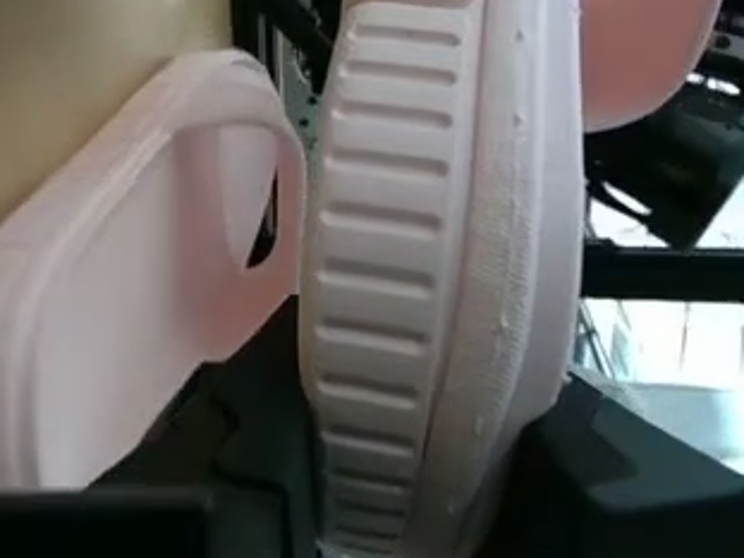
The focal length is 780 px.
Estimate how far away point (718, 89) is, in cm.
31.5
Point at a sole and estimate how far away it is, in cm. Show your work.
Pixel: (438, 288)
Endpoints: (319, 154), (579, 170)
Size in the image = sqrt((579 - 319)**2 + (170 - 154)**2) = 260 px
Real size ~ 2.5 cm
Distance from the camera = focal length * real size / size in the image = 780 * 2.5 / 260 = 7.5 cm
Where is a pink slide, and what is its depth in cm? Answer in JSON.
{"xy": [111, 295], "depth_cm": 23.0}
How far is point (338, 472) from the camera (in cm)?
7.8
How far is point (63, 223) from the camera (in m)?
0.201
